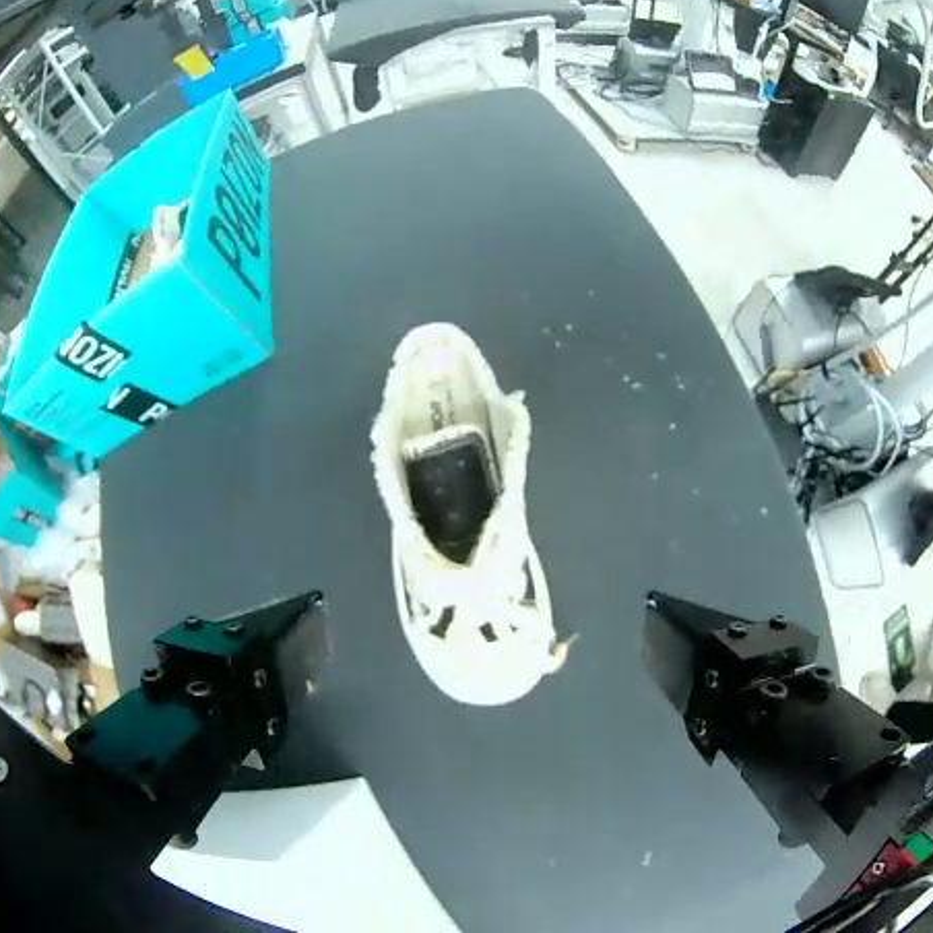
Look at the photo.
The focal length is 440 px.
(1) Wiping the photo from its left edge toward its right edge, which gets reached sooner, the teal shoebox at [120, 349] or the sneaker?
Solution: The teal shoebox.
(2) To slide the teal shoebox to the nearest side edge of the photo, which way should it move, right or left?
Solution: Left.
